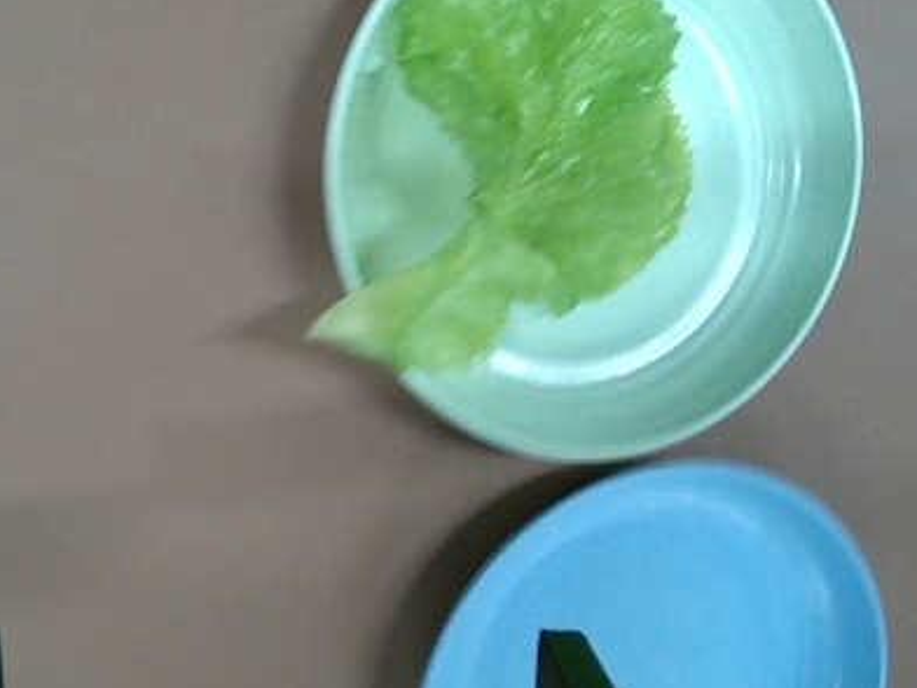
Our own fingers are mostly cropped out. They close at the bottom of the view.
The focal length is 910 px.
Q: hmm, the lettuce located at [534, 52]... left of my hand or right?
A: right
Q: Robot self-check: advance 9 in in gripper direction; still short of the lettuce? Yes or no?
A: no
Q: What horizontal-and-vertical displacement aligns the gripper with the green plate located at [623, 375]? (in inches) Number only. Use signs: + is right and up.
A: [4.7, 1.3]
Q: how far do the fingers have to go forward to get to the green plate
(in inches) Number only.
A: 6.8
